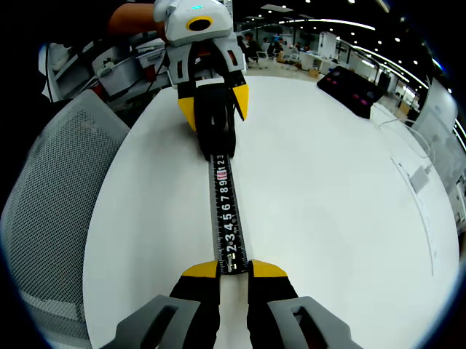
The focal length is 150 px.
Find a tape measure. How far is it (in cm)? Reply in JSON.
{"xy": [231, 257], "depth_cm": 11.6}
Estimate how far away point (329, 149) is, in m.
0.203
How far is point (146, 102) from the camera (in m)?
1.120
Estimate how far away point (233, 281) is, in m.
0.114
